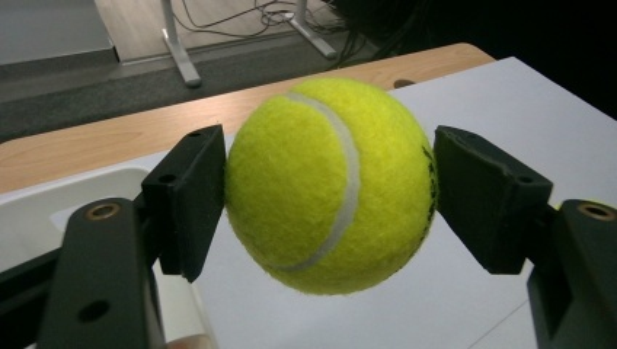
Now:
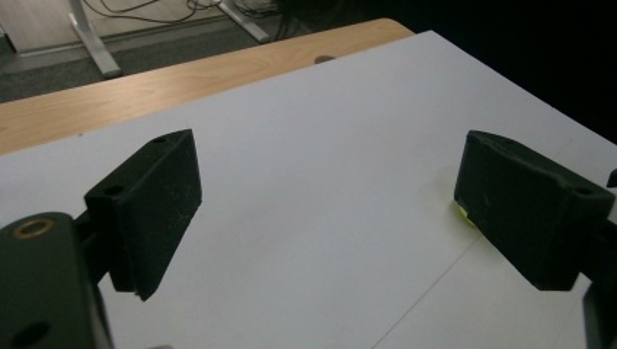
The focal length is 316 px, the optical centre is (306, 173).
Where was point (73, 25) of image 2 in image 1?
[165, 38]
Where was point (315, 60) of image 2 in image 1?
[394, 84]
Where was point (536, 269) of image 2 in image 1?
on the gripper
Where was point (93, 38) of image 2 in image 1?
[180, 50]
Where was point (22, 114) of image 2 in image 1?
[151, 122]
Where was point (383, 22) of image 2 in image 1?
[461, 47]
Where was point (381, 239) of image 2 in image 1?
[461, 263]
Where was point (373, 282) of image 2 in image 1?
[452, 304]
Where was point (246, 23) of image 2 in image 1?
[315, 39]
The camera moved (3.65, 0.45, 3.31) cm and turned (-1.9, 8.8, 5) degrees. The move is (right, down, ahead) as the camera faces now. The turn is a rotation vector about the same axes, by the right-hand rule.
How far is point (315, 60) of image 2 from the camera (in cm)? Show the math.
Same point in image 1: (394, 84)
Lens distortion: small
Without the rotation = (394, 84) rotated by (1.9, -8.8, -5) degrees = (336, 70)
Disparity in x = 336 - 315 = 21 px
Pixels from centre = 336 - 306 = 30 px
Depth = (focal length × move right - pixels from centre × move ahead) / disparity = (316 × 3.65 - 30 × 3.31) / 21 = (1153.4 - 99.3) / 21 = 1054.1 / 21 = 50.2 cm
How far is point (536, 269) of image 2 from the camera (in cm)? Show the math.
Same point in image 1: it moves with the camera, so can't triangulate
Depth by eye ≈ 7.1 cm
